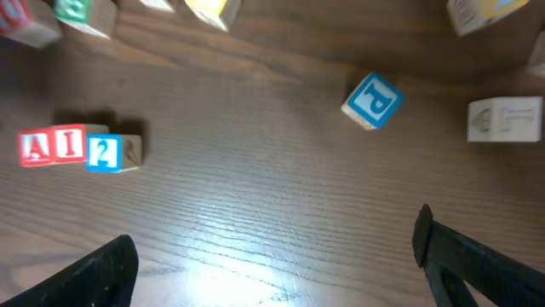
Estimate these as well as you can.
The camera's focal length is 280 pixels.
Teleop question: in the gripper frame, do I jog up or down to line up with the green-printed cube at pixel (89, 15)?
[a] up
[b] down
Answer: [a]
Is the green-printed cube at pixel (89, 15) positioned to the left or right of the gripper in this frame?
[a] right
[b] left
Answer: [b]
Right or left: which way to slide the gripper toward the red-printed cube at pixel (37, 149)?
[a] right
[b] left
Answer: [b]
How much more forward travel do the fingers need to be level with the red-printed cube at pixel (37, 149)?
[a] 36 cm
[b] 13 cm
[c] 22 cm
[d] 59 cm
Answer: [b]
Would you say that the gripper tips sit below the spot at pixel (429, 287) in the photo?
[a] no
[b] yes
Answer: [a]
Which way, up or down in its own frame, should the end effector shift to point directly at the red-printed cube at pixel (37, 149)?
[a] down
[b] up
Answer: [a]
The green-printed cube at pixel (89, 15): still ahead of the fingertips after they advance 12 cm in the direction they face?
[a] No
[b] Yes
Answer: [b]
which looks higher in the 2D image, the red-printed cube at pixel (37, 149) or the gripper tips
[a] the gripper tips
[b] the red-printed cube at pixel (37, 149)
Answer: [b]
